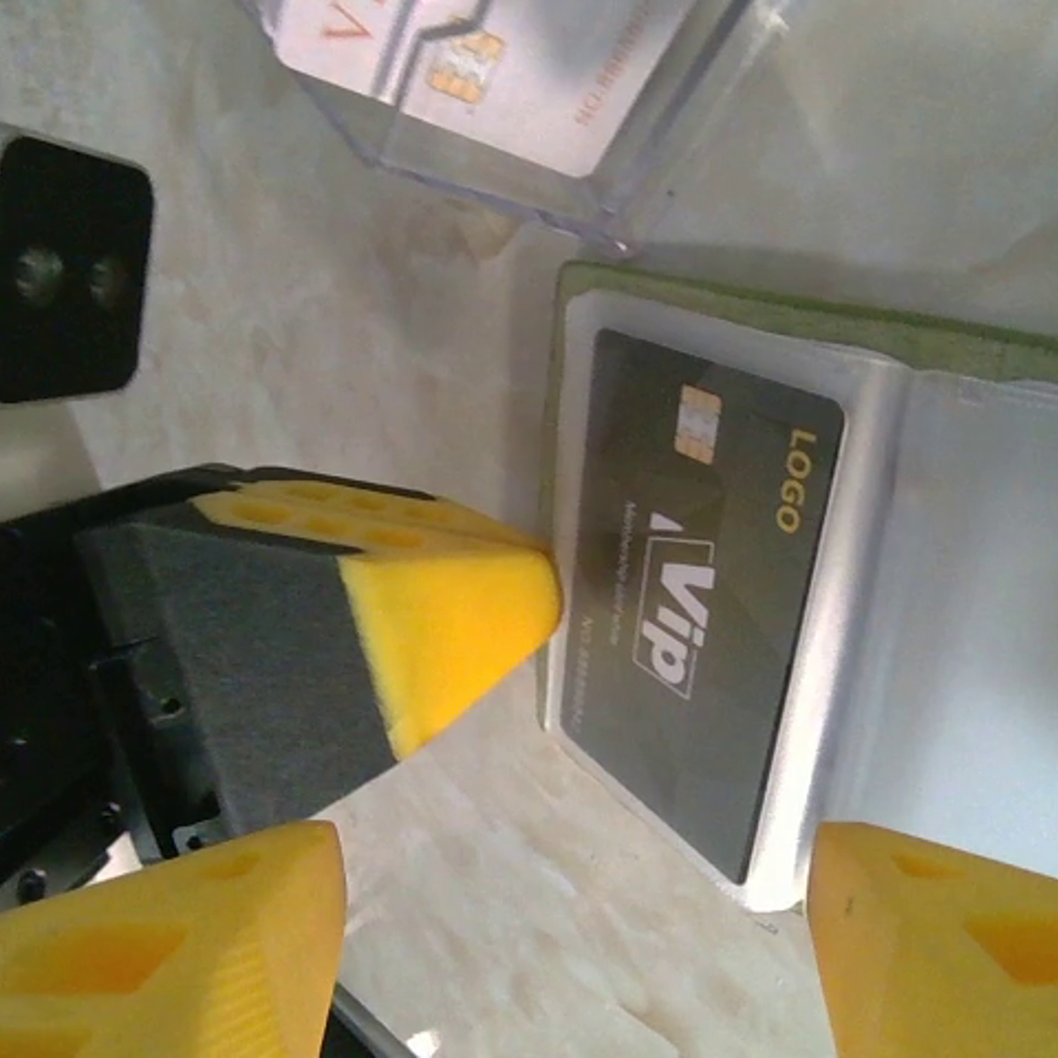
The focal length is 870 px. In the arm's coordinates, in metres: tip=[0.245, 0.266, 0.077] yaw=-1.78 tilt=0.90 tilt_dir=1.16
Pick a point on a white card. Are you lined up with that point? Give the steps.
White card: pixel (541, 87)
Going straight down, the gripper lands at: (875, 706)
Error right in the picture ≈ -0.056 m
Error up in the picture ≈ 0.089 m
Picture right, in the arm's axes = (cos(yaw), sin(yaw)) = (cos(-1.78), sin(-1.78)) = (-0.208, -0.978)
Picture up, in the arm's axes = (-sin(yaw), cos(yaw)) = (0.978, -0.208)
Move = error right * picture right + error up * picture up = -0.056 * (-0.208, -0.978) + 0.089 * (0.978, -0.208) = (0.099, 0.036) m
Goal = tip + move = (0.245, 0.266) + (0.099, 0.036) = (0.344, 0.302) m
Length of the move = sqrt(0.099^2 + 0.036^2) = 0.105 m
Lined up (within 0.02 m)? 0.105 >= 0.02, so no
